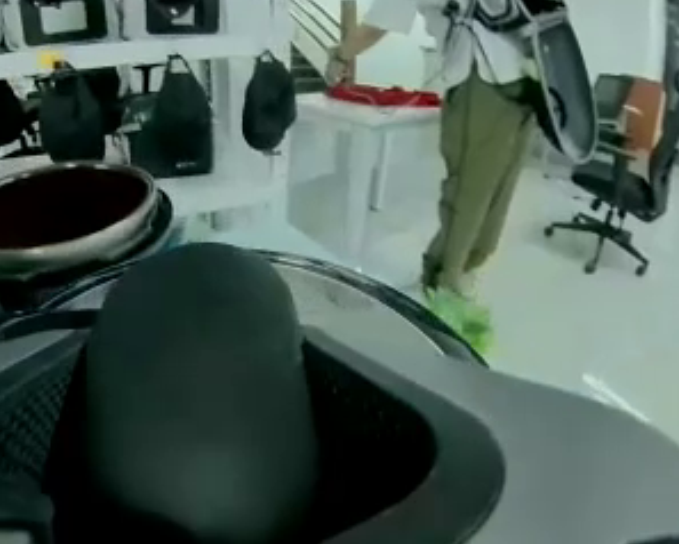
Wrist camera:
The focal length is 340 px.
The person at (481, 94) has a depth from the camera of 104.4 cm.
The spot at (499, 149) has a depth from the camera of 114.0 cm.
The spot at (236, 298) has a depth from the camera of 10.7 cm.
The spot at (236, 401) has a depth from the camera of 8.9 cm.
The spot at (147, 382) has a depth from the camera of 8.5 cm.
